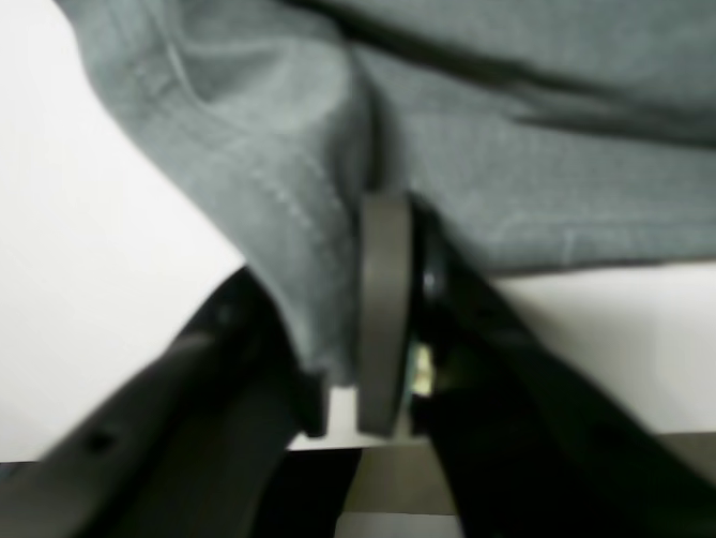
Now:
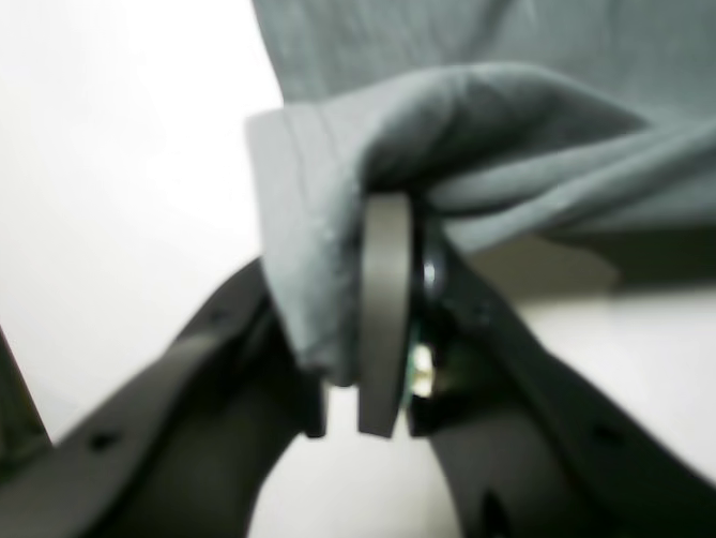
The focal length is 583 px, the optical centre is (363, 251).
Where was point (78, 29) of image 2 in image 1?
out of view
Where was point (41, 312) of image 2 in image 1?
out of view
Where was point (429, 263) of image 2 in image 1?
on the gripper
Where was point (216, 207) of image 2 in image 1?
out of view
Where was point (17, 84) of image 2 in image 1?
out of view
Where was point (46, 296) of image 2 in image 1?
out of view
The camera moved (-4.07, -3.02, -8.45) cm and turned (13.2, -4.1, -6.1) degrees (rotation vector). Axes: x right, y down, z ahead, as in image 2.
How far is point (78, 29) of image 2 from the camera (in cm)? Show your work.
Same point in image 1: out of view, so can't triangulate
Depth by eye ≈ 22.7 cm
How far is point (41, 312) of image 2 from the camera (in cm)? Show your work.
Same point in image 1: out of view, so can't triangulate
Depth by eye ≈ 29.5 cm
